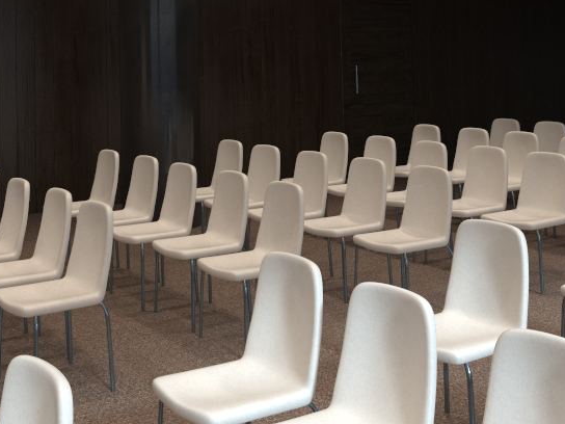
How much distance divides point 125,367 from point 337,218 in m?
2.22

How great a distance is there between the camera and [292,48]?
1157 centimetres

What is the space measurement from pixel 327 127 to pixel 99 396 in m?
7.73

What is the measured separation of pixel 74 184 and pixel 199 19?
97.2 inches

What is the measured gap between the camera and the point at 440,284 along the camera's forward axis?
22.7ft

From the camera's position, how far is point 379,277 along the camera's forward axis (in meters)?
7.09

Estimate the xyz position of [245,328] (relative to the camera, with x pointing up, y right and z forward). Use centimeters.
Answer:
(-62, -21, 523)

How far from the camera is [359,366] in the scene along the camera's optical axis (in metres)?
3.29

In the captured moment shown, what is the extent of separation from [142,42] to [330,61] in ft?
13.1

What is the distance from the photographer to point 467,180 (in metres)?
7.61

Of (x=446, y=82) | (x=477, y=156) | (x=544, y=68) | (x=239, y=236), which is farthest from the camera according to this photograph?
(x=544, y=68)

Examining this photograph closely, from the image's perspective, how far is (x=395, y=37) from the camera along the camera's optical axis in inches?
498

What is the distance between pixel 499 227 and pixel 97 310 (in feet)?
9.76

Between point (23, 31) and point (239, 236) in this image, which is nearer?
point (239, 236)

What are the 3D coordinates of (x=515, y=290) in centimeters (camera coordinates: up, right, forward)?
(-31, 99, 421)

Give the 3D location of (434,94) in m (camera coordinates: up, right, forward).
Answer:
(1.66, 2.16, 13.13)

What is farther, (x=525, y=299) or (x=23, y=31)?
(x=23, y=31)

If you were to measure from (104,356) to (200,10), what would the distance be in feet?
20.5

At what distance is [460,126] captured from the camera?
13.5m

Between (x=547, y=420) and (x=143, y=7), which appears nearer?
(x=547, y=420)

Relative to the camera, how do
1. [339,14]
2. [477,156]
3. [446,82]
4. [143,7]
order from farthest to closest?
[446,82]
[339,14]
[143,7]
[477,156]

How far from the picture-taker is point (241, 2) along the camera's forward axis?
11.0m

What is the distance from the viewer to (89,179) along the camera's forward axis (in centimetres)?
1014
